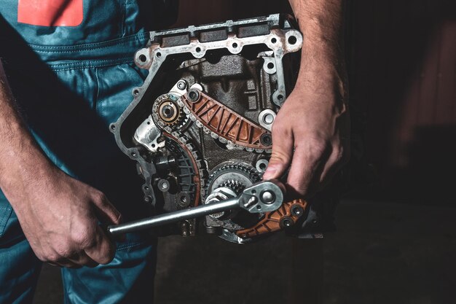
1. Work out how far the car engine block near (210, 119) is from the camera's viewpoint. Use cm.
96.5
